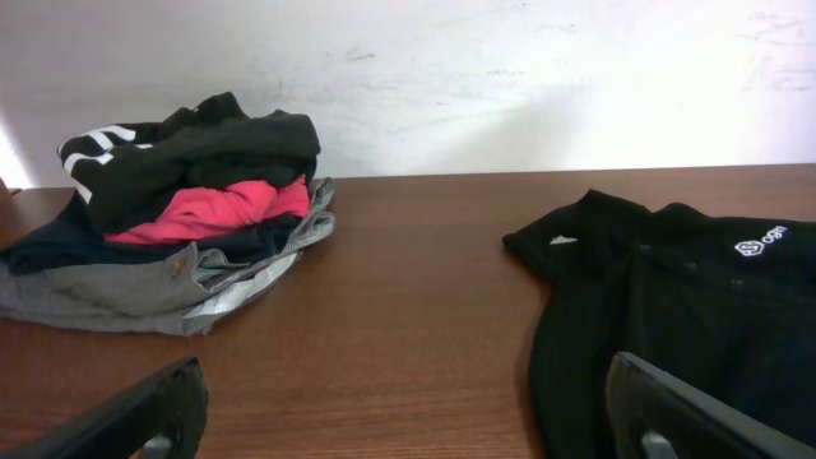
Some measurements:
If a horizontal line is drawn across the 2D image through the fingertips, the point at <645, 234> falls above it.
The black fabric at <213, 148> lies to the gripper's left.
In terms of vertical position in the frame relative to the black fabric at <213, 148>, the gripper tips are further down.
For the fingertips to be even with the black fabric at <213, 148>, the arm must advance 29.4 cm.
